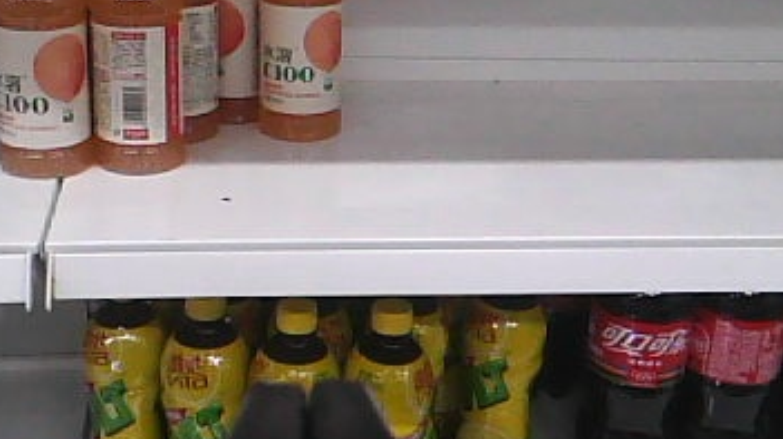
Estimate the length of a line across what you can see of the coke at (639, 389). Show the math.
Real size ≈ 6.4 cm
Edge pixels: (590, 383), (672, 394)
Apparent size = √((672 - 590)² + (394 - 383)²) = 83 px
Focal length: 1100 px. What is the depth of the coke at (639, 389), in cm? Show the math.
Depth = focal length · real size / apparent size = 1100 · 6.4 / 83 = 84.8 cm
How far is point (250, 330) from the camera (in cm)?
82.1
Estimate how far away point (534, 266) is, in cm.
68.4
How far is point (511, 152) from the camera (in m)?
0.82
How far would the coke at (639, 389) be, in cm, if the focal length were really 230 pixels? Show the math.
Depth = focal length · real size / apparent size = 230 · 6.4 / 83 = 17.7 cm
